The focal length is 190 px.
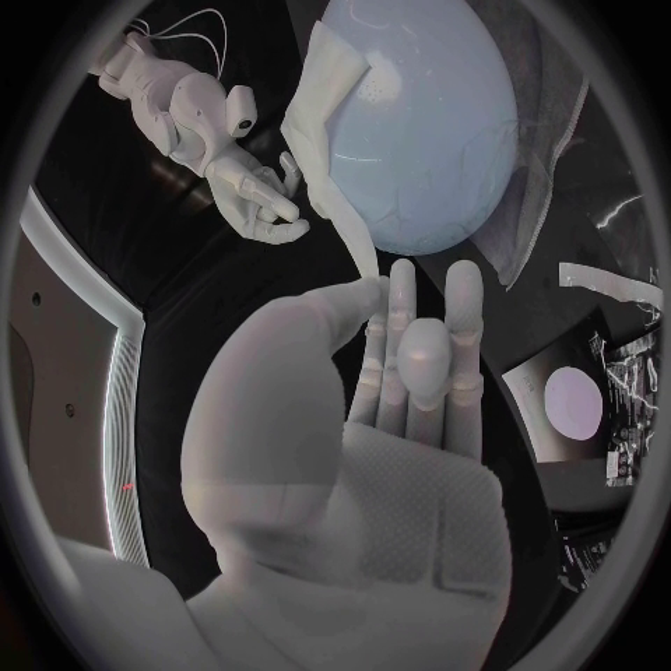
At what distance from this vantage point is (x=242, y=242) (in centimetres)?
92.8

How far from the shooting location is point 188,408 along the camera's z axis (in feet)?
2.40

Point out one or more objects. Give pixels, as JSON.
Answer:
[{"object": "cut-off strip", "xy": [610, 284]}, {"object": "pale blue balloon", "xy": [420, 126]}, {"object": "cut black packet", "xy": [573, 406]}, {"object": "white sheet mask", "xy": [325, 133]}]

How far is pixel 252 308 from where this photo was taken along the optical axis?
30.59 inches
